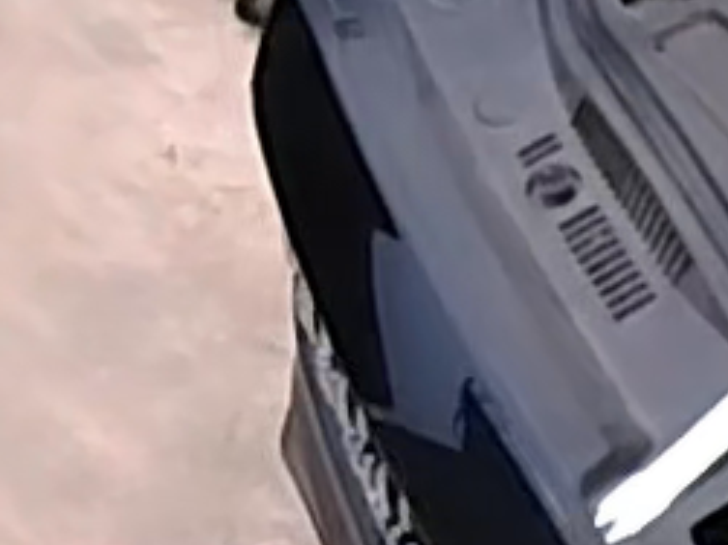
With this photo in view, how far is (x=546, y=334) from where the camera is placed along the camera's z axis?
1.072 meters

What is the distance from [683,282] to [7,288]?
4.000 feet

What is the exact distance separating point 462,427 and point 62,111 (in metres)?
1.388

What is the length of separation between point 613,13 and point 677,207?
0.617 ft

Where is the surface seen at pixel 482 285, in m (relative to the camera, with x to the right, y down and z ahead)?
(0.073, 0.008, 1.101)

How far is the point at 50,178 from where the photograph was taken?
225.1 centimetres

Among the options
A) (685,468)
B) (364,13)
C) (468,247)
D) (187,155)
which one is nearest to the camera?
(685,468)

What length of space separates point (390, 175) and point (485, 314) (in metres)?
0.124

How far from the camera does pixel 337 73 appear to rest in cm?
122.5

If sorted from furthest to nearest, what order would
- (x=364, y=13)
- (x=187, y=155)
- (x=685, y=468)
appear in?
(x=187, y=155) > (x=364, y=13) > (x=685, y=468)

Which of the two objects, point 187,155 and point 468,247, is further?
point 187,155

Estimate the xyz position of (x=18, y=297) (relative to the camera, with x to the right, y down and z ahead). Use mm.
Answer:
(-398, 30, 2128)

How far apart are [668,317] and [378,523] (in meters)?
0.288

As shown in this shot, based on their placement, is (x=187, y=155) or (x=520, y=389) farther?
(x=187, y=155)

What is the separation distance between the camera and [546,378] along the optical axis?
3.446 feet

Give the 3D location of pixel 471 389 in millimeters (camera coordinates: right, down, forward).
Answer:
(64, 70, 1055)

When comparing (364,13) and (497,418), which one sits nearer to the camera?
(497,418)

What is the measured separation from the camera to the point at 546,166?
116.2cm

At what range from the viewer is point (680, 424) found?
3.321ft

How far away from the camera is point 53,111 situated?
2334 millimetres

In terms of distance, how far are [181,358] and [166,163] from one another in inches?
12.28

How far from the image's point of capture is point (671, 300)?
42.18 inches

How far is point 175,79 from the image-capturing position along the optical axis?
236.4 centimetres
